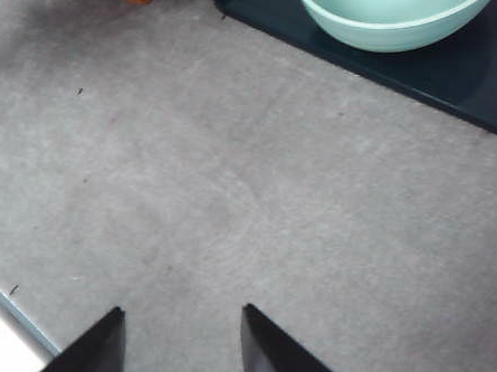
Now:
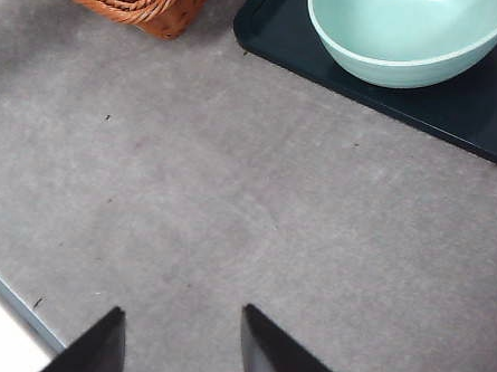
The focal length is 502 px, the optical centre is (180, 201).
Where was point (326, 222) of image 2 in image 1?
[310, 198]
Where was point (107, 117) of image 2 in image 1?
[80, 91]
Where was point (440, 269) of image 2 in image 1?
[429, 245]
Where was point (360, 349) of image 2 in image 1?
[346, 329]
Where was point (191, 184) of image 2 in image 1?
[169, 161]
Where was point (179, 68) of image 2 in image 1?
[153, 36]
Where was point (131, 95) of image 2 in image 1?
[104, 66]
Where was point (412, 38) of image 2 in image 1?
out of view
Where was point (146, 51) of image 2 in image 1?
[119, 18]
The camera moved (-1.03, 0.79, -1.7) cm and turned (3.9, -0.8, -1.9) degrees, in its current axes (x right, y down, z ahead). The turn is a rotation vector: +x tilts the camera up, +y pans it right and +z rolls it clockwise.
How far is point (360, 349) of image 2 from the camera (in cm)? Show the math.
In image 1: (346, 329)
Lens distortion: small
Without the rotation = (346, 329) rotated by (-3.9, 0.8, 1.9) degrees = (352, 373)
Shift in y = 373 - 349 = 24 px
Pixels from centre = 373 - 201 = 172 px
Depth = (focal length * move down - pixels from centre * move ahead) / shift = (502 * 0.79 - 172 * (-1.7)) / 24 = (396.58 - (-292.4)) / 24 = 688.98 / 24 = 28.7 cm
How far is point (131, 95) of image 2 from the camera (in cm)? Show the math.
In image 1: (104, 66)
Lens distortion: small
Without the rotation = (104, 66) rotated by (-3.9, 0.8, 1.9) degrees = (116, 100)
Shift in x = 116 - 131 = -15 px
Pixels from centre = 116 - 180 = -64 px
Depth = (focal length * move right - pixels from centre * move ahead) / shift = (502 * (-1.03) - (-64) * (-1.7)) / (-15) = (-517.06 - 108.8) / (-15) = -625.86 / (-15) = 41.7 cm
